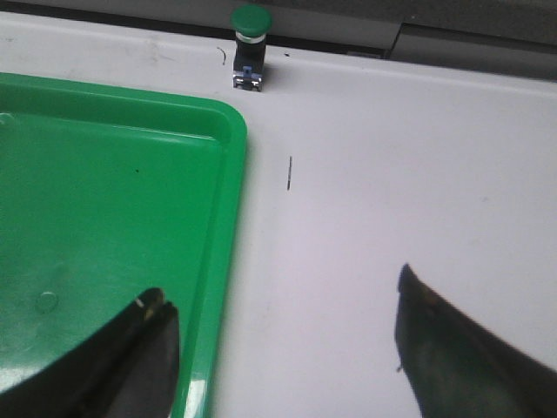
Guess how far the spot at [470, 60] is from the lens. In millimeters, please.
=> Maybe 489 mm.
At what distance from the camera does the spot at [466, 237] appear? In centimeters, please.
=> 38.6 cm or so.
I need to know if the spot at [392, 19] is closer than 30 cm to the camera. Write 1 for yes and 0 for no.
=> 0
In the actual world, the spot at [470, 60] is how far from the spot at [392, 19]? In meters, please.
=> It's about 0.117 m.
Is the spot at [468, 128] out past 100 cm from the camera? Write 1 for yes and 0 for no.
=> 0
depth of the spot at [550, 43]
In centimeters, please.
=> It's 46.0 cm away.
